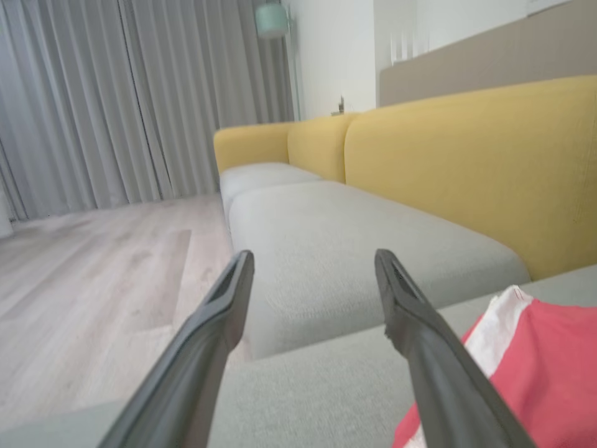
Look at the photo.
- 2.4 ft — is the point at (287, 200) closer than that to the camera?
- No.
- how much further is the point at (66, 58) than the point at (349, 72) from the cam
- The point at (66, 58) is farther from the camera than the point at (349, 72) by 2.7 ft.
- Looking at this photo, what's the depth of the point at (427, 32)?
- In camera coordinates, the point at (427, 32) has a depth of 5.3 ft.
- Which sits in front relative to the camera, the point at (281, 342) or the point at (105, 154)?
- Weighing the point at (281, 342) against the point at (105, 154) for camera distance, the nearer is the point at (281, 342).
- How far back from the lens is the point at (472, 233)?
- Along the camera's viewing axis, the point at (472, 233) is 2.3 ft out.
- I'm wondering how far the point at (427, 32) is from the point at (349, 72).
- The distance separating the point at (349, 72) and the point at (427, 32) is roughly 1.7 ft.
